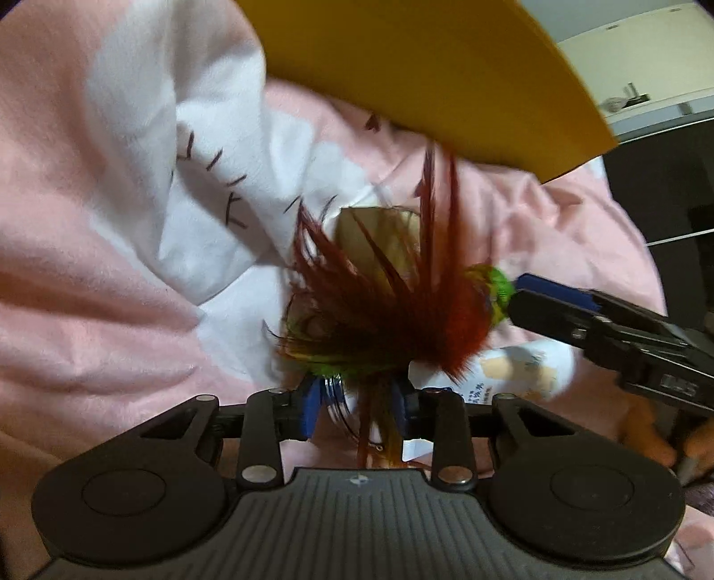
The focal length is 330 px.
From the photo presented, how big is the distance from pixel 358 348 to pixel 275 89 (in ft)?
0.467

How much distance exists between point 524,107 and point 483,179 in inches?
2.76

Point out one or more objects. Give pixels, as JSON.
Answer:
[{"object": "dark cabinet", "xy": [660, 188]}, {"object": "pink quilt", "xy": [89, 312]}, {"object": "red feather toy", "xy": [388, 304]}, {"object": "white bottle", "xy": [522, 365]}]

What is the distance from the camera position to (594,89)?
152.5 centimetres

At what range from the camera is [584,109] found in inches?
6.91

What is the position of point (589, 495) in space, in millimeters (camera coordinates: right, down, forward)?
(42, 36, 42)

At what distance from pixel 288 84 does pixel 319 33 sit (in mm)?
37

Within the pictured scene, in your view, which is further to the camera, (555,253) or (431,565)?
(555,253)

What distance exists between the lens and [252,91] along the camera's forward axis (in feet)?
0.391

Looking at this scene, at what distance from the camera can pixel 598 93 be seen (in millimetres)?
1511

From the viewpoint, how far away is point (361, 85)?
0.567 feet

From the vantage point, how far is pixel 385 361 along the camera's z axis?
0.135 m

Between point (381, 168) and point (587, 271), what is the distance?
190 mm

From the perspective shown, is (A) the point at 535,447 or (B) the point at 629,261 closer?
(A) the point at 535,447

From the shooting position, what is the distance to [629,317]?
17.4cm

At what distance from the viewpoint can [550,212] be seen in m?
0.265

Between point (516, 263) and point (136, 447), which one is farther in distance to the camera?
point (516, 263)

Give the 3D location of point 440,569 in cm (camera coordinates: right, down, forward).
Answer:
(1.2, 4.0, 3.6)
